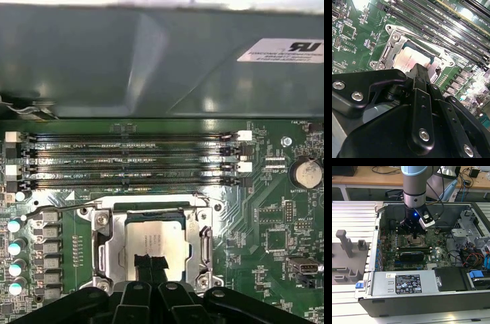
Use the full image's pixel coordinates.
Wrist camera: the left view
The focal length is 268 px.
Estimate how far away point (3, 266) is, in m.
0.183
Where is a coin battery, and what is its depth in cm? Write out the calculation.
Location: (308, 173)
Edges: (289, 174), (322, 174)
Span in the image = 322 - 289 = 33 px
Physical span ≈ 2.3 cm
Depth = focal length · physical span / span in the image = 268 · 2.3 / 33 = 18.7 cm
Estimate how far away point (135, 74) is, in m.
0.105
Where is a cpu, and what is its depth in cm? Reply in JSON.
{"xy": [154, 238], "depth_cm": 18.2}
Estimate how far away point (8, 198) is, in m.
0.181
